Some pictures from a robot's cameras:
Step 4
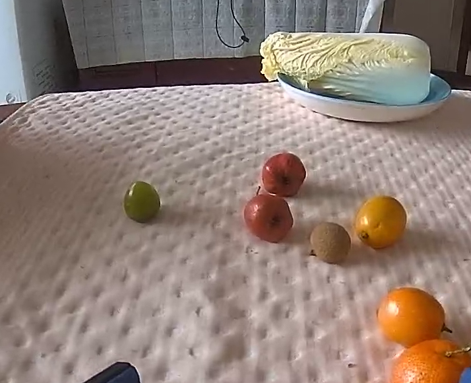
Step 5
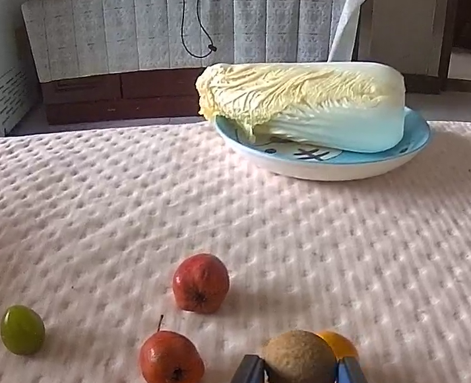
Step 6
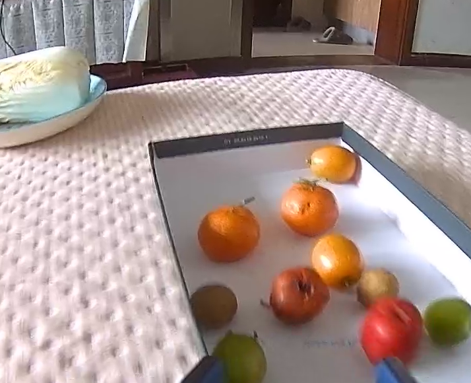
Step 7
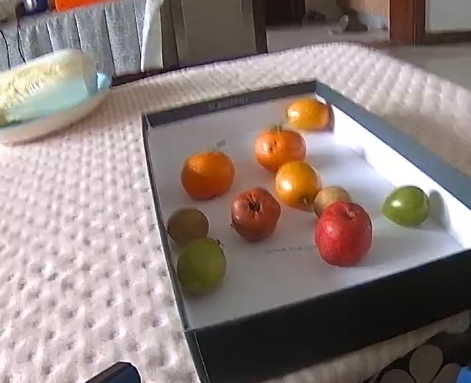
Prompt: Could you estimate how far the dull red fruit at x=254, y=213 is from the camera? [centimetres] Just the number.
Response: 29.4

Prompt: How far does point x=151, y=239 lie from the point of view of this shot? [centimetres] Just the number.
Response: 33.8

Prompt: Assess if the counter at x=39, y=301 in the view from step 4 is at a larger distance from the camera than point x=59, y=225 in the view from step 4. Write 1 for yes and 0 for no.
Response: 0

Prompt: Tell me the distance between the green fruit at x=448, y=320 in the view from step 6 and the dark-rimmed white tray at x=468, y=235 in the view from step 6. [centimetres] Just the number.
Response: 6.4

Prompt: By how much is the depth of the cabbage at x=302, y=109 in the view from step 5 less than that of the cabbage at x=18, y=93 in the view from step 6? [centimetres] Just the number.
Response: 7.8

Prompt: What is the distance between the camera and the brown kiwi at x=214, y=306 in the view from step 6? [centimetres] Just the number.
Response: 25.6

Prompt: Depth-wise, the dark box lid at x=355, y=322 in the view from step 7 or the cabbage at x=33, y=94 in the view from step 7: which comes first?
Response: dark box lid

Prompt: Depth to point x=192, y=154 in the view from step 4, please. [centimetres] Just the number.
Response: 45.0

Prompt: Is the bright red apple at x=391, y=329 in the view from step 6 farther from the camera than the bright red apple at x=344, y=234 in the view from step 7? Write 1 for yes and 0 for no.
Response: 0

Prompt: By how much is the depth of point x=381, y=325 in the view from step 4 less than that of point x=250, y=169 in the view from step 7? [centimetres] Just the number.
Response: 16.6

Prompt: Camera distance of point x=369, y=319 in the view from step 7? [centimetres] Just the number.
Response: 21.0

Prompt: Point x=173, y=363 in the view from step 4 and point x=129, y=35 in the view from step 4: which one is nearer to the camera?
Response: point x=173, y=363 in the view from step 4

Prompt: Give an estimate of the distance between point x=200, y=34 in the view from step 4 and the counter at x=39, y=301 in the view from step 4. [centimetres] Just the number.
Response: 165.9

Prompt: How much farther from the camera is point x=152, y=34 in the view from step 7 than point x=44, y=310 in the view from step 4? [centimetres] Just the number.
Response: 157.5

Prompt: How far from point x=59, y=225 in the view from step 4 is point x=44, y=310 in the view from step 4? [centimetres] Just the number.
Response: 9.1

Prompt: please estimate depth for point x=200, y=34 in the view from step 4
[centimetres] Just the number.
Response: 180.2

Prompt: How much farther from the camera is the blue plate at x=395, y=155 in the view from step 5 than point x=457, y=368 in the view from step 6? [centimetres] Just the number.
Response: 16.7

